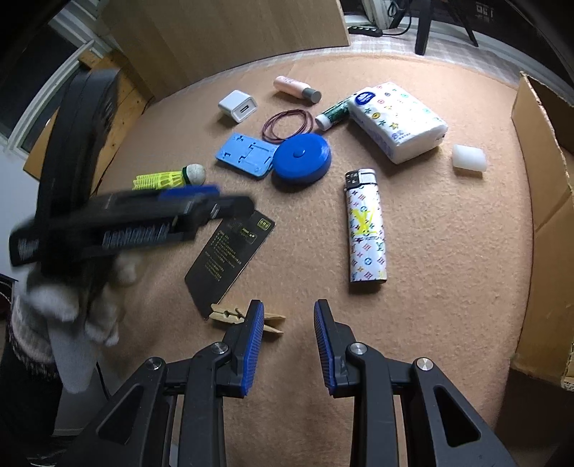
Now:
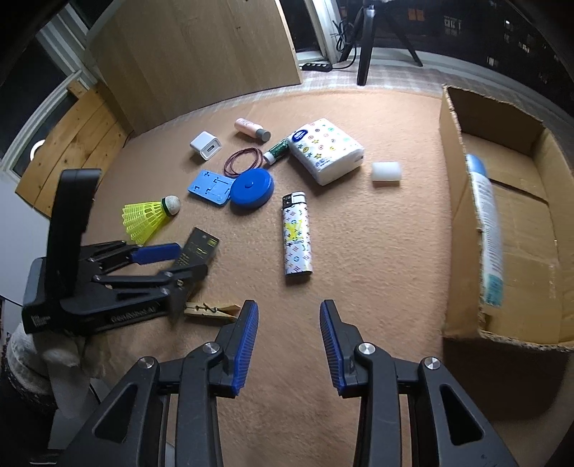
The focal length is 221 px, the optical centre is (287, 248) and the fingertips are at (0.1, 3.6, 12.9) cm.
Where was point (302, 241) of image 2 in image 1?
[376, 238]
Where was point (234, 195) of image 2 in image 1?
[279, 165]
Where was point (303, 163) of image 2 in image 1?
[369, 133]
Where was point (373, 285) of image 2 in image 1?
[455, 303]
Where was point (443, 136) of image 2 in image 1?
[518, 128]
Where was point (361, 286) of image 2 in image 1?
[441, 302]
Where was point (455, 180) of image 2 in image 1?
[542, 185]
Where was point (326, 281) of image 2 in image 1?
[401, 292]
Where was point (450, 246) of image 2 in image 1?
[530, 262]
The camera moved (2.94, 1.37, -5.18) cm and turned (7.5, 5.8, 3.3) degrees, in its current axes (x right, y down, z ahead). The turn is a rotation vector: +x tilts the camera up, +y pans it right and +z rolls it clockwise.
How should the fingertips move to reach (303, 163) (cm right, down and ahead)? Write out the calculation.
In image 1: (369, 133)
Lens distortion: too large to triangulate
Estimated depth ≈ 22.7 cm
Right of the camera ≈ 1.7 cm
Down from the camera ≈ -9.2 cm
Offset = (right, down, depth) − fingertips = (1.7, -9.2, 22.7) − (0.1, 3.6, 12.9) = (1.6, -12.8, 9.8) cm
If I closed now, would that point be between the fingertips? no
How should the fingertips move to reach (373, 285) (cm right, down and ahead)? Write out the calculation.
In image 1: (455, 303)
Lens distortion: too large to triangulate
Estimated depth ≈ 16.5 cm
Right of the camera ≈ 6.8 cm
Down from the camera ≈ 3.0 cm
Offset = (right, down, depth) − fingertips = (6.8, 3.0, 16.5) − (0.1, 3.6, 12.9) = (6.7, -0.6, 3.6) cm
If I closed now, would that point be between the fingertips? no
